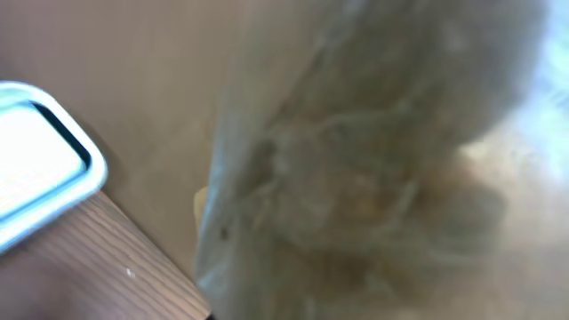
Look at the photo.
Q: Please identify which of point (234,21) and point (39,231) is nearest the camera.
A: point (234,21)
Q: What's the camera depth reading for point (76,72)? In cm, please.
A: 25.2 centimeters
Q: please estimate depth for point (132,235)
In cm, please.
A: 28.9 centimeters
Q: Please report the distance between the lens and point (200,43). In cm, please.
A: 20.8 centimeters
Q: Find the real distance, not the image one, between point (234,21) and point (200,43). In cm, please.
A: 3.1 centimeters
